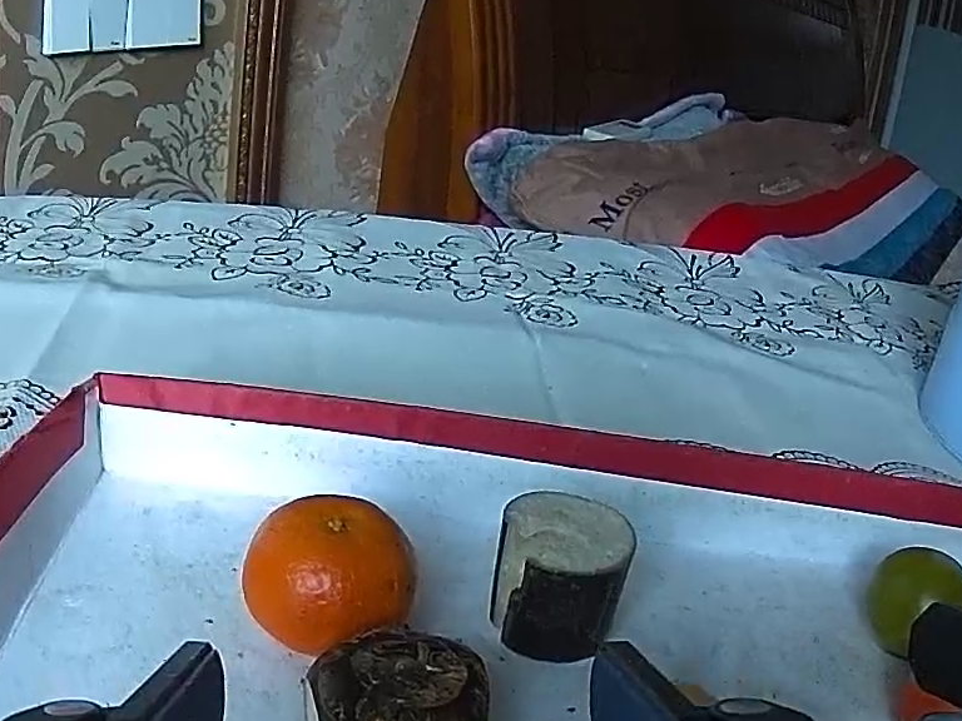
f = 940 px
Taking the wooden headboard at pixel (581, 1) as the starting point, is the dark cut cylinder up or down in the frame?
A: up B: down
B
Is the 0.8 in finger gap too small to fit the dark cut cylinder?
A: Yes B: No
A
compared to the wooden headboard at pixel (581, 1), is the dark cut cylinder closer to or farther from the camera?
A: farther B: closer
B
